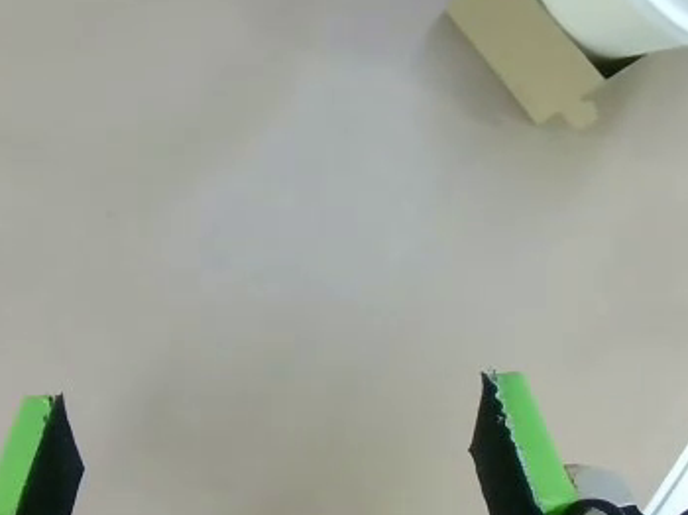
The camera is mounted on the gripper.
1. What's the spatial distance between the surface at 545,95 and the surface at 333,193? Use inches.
Roughly 4.8 in.
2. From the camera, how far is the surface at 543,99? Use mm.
Depth: 354 mm.
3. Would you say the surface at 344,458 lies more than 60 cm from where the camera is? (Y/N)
N
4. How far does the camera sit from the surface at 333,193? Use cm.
Estimated at 37.1 cm.
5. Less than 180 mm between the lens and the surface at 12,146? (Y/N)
N
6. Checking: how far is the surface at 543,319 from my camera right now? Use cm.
I'd say 37.9 cm.
